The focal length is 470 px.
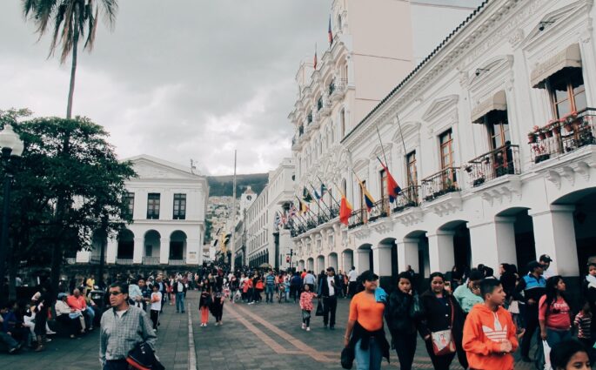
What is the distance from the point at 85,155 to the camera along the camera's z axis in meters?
15.0

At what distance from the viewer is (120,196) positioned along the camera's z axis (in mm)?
17016

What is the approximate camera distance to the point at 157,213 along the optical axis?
55.1 m

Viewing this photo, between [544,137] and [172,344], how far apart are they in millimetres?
10631

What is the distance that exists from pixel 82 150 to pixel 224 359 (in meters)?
8.98

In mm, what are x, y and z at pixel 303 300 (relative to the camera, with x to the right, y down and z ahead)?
(149, 3302, 13500)

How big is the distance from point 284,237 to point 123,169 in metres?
38.7

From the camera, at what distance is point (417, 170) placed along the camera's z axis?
20.0m

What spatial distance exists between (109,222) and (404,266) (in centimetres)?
1234

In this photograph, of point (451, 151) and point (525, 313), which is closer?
point (525, 313)

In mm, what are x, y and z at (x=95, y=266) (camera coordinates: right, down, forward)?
(-20355, 8212, 47500)

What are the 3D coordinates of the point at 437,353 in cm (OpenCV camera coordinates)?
(168, 202, 570)

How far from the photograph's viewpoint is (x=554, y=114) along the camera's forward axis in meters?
12.4

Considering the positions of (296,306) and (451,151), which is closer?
(451,151)

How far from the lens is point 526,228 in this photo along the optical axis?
1653cm

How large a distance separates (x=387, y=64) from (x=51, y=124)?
2100 cm

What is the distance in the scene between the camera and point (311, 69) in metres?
42.2

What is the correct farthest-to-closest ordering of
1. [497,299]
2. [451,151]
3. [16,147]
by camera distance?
[451,151], [16,147], [497,299]

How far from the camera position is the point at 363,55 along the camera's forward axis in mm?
29172

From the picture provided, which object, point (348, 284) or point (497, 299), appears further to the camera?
point (348, 284)

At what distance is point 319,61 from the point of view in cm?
3847

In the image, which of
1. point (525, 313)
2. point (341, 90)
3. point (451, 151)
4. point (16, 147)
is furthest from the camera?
point (341, 90)

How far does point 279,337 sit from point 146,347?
7.83 meters
